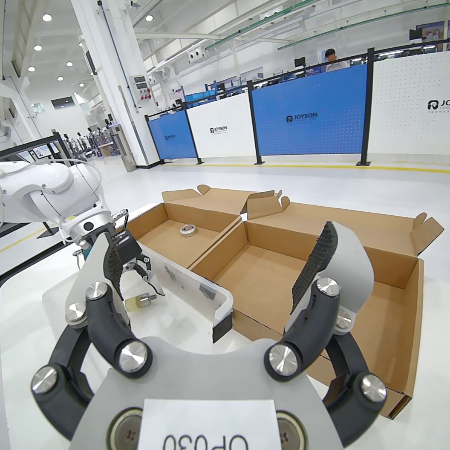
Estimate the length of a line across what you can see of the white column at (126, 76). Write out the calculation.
True size ≈ 85.8 cm
Edges: (100, 85), (145, 71)
Size in the image = √((145 - 100)² + (85 - 71)²) = 47 px
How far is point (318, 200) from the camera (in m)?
1.934
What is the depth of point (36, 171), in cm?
32.2
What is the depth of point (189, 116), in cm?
353.2
